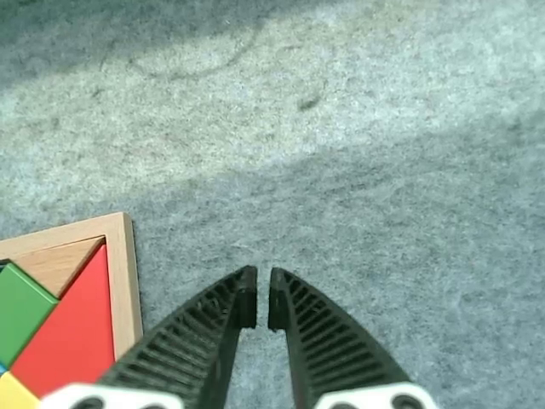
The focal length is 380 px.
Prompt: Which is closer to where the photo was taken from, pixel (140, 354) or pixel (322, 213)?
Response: pixel (140, 354)

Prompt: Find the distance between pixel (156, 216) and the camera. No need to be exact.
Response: about 192mm

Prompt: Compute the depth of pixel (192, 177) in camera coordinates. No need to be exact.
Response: about 196mm

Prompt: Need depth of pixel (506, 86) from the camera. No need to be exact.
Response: about 192mm

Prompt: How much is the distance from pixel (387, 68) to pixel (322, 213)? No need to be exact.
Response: about 86mm

